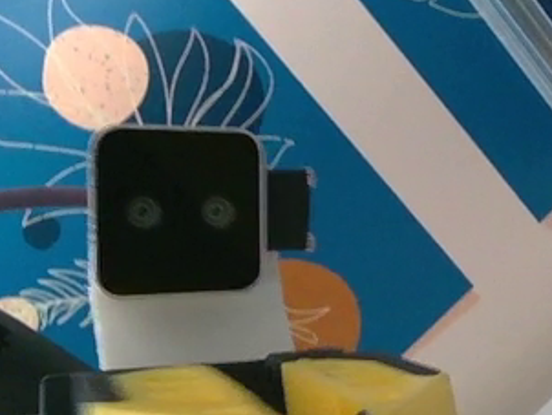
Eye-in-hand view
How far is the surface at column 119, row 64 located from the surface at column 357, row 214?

28.7cm

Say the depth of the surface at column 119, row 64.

75.5cm

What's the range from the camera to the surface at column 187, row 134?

18.9cm

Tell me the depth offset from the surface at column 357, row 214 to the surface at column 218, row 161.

-59.0cm

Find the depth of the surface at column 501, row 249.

79.9cm

